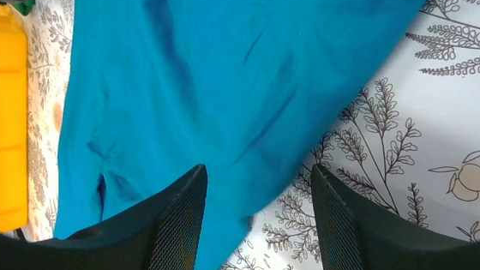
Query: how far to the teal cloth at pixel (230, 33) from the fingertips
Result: Around 6.8 cm, I'd say.
